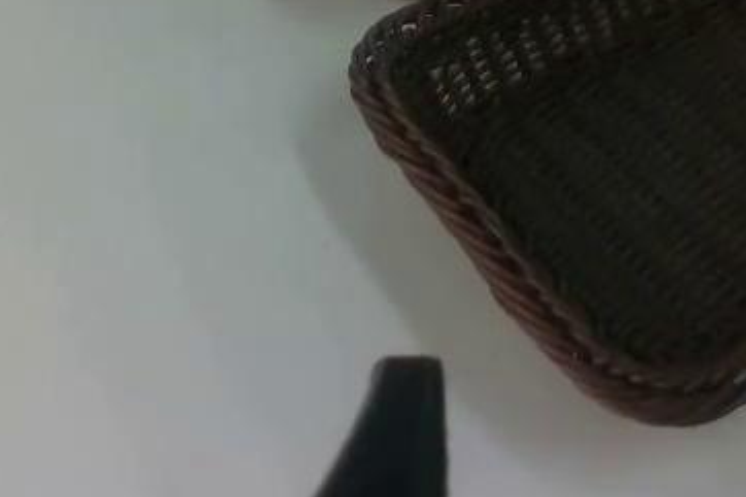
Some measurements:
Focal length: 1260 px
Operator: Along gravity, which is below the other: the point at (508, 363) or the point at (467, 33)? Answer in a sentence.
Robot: The one that's lower is the point at (508, 363).
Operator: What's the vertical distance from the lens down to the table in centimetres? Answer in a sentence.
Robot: The camera is 41.0 cm above the table.
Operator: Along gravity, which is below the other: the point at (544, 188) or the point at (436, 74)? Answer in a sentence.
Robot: Of the point at (544, 188) and the point at (436, 74), the point at (544, 188) is lower.
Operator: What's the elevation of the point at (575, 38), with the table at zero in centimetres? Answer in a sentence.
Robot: Relative to the table, the height of the point at (575, 38) is 2.8 cm.
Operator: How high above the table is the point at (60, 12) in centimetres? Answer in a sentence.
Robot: Measured up from the table, the point at (60, 12) is at 0.0 cm.
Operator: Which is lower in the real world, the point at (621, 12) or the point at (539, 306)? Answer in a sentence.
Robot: Of the point at (621, 12) and the point at (539, 306), the point at (621, 12) is lower.
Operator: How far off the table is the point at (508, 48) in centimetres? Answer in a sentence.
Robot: Measured up from the table, the point at (508, 48) is at 3.7 cm.
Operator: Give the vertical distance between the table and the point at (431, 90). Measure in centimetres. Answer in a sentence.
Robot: The point at (431, 90) is 3.8 cm above the table.
